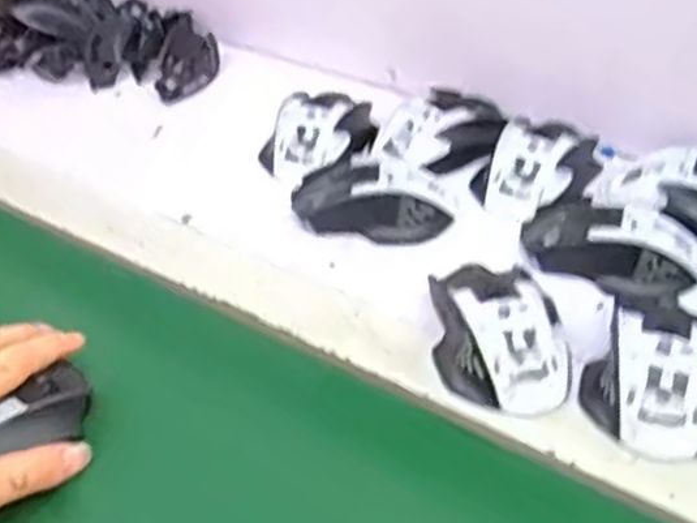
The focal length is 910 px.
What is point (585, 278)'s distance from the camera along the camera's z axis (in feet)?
1.874

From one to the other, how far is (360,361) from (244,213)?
0.178m

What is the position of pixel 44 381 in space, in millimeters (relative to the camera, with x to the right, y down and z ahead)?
(-167, 66, 499)

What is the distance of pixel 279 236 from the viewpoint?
2.066 ft

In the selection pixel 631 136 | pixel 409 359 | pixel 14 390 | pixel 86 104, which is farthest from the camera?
pixel 86 104

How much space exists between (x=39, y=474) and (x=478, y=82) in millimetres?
469

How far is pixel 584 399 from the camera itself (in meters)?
0.489

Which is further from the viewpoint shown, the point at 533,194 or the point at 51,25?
the point at 51,25

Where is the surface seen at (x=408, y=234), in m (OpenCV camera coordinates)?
(0.041, -0.019, 0.619)

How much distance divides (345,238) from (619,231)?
18.1cm

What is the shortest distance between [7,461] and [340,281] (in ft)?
0.765

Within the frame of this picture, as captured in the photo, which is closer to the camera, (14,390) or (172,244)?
(14,390)

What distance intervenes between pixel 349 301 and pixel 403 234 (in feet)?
0.239

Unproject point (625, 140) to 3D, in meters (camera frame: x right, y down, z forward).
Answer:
(0.214, -0.093, 0.700)

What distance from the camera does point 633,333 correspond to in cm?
48.7

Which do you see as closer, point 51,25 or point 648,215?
point 648,215

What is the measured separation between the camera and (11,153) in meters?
0.738

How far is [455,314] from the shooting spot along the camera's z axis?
0.518m

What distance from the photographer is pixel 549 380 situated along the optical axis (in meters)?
0.492

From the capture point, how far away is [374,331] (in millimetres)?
548

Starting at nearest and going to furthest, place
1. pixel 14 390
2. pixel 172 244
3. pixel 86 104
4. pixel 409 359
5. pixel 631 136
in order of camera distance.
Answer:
pixel 14 390, pixel 409 359, pixel 172 244, pixel 631 136, pixel 86 104

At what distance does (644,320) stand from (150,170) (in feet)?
1.280

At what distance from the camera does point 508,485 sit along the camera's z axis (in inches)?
27.64
